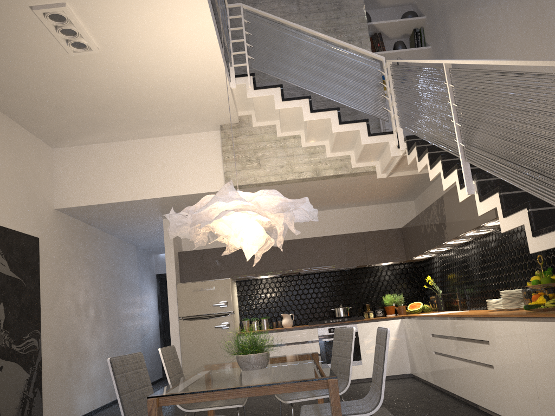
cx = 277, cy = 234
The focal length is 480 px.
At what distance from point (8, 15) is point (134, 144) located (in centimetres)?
266

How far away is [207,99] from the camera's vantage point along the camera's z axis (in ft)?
17.8

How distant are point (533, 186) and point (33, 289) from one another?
5084 millimetres

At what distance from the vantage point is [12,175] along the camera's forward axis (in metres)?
5.28

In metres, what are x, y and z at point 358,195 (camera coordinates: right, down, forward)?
(1.22, -0.59, 7.21)

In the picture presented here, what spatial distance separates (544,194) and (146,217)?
5.81 m

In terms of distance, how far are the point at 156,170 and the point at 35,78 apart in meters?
1.91

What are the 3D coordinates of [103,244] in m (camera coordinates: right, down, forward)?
(-2.81, 0.16, 7.75)

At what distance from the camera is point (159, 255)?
35.3 feet

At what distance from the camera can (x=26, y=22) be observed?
3795mm

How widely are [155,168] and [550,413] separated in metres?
5.01

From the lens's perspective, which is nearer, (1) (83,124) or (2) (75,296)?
(1) (83,124)

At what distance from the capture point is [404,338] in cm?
704

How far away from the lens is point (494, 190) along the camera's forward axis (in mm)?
3027

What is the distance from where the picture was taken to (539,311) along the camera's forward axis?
11.7 feet

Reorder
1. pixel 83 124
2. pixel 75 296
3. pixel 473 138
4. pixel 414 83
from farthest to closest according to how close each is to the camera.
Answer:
1. pixel 75 296
2. pixel 83 124
3. pixel 414 83
4. pixel 473 138

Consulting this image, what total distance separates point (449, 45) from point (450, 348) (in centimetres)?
356

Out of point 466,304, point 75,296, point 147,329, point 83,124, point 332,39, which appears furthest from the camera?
point 147,329

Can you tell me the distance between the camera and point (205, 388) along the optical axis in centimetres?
261

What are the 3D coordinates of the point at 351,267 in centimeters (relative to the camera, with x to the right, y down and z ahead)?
(116, 52, 754)

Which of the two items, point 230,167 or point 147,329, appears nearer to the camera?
point 230,167

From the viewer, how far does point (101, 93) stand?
5026 mm

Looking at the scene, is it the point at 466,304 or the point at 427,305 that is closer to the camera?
the point at 466,304
